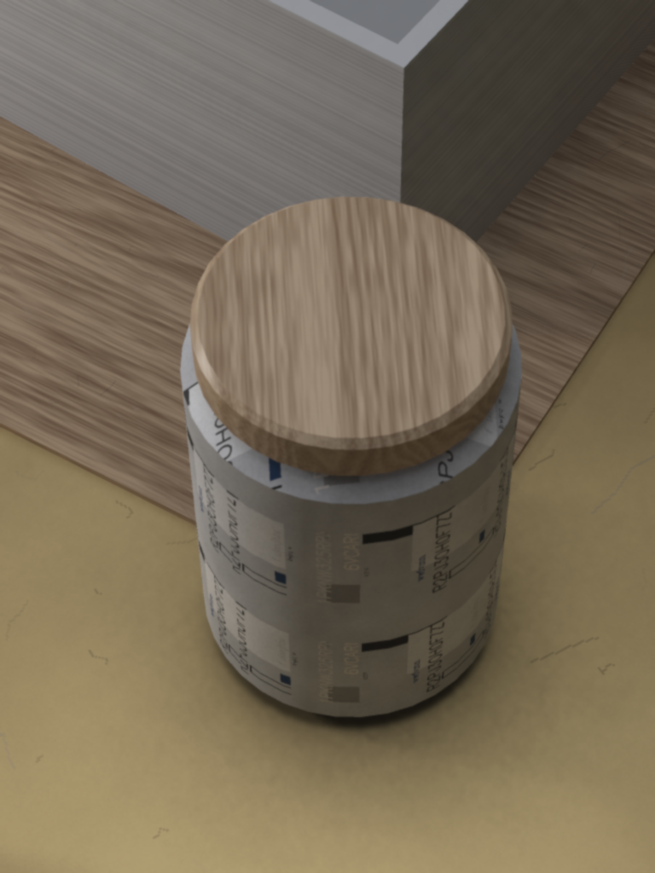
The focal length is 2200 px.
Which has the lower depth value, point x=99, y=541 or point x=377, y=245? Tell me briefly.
Looks like point x=377, y=245.
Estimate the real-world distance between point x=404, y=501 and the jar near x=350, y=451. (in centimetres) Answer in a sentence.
I get 2.3 centimetres.
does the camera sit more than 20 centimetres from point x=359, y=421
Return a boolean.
true
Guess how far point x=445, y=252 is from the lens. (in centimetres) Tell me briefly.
About 55.3 centimetres from the camera.
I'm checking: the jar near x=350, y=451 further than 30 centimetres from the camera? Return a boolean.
true
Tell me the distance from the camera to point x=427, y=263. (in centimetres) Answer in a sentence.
It's roughly 55.1 centimetres from the lens.
